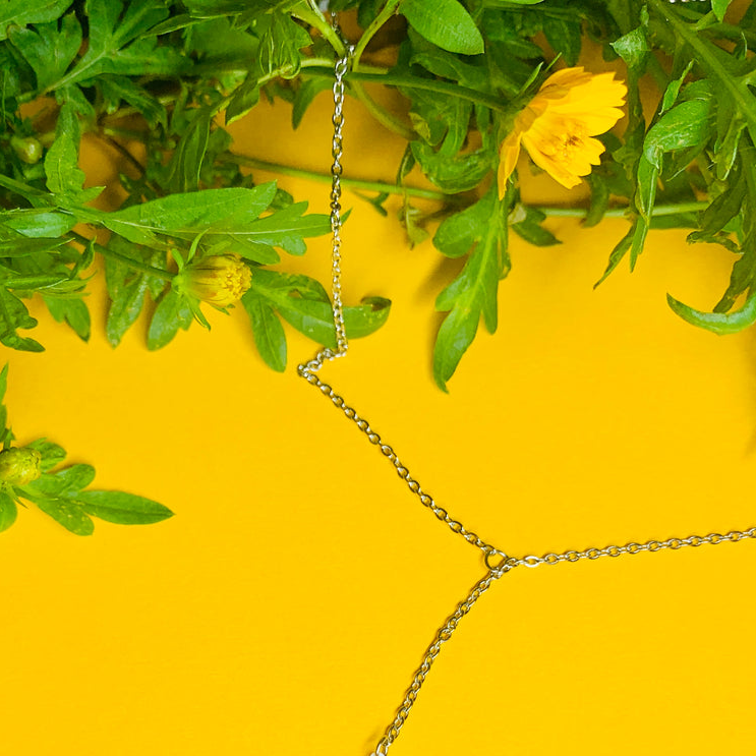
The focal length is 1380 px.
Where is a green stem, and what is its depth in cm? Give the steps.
Position in the image: (430, 193)
Endpoints: (224, 158), (704, 207)
Span in pixels = √((704 - 224)² + (207 - 158)²) = 482 px
Actual span ≈ 10.4 cm
Distance from the camera = focal length × actual span / span in pixels = 1380 × 10.4 / 482 = 29.8 cm
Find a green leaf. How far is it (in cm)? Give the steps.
Position in the image: (472, 286)
Endpoints: (443, 389), (497, 197)
Span in pixels = √((497 - 443)² + (389 - 197)²) = 199 px
Actual span ≈ 4.3 cm
Distance from the camera = focal length × actual span / span in pixels = 1380 × 4.3 / 199 = 29.8 cm
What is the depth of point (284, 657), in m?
0.31
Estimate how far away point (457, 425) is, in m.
0.32
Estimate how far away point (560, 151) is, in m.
0.25
